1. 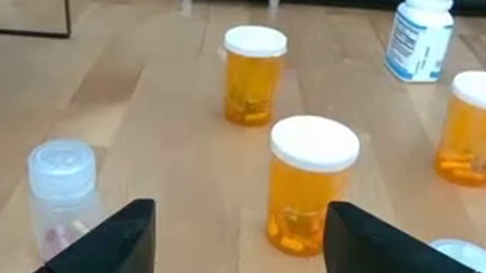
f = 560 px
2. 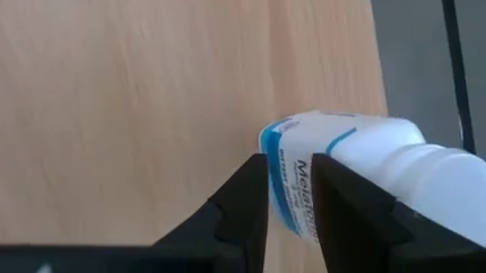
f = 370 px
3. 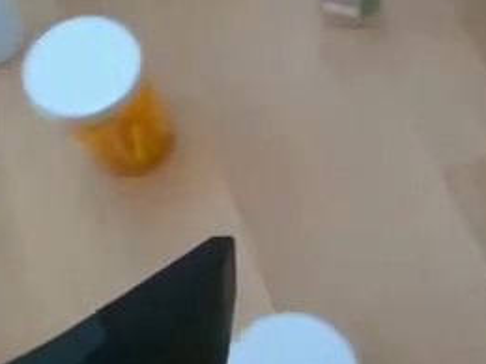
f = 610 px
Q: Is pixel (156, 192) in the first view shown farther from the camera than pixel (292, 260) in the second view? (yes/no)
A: yes
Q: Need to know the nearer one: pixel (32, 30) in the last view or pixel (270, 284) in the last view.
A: pixel (270, 284) in the last view
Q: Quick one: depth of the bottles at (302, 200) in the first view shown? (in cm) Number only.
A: 29.4
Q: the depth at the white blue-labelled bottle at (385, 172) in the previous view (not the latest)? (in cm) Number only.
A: 9.2
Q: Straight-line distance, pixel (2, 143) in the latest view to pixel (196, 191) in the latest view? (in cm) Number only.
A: 10.0
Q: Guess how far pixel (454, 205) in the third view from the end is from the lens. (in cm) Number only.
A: 37.0
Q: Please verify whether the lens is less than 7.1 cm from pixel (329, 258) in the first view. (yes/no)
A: no
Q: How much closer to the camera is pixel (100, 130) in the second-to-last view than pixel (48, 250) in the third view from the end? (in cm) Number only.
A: 14.7
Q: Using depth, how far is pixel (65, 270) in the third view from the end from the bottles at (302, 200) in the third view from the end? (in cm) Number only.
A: 22.9
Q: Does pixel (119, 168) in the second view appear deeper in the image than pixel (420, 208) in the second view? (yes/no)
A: yes
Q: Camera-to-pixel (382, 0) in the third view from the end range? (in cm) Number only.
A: 71.5
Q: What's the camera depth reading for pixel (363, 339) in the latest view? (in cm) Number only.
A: 25.1
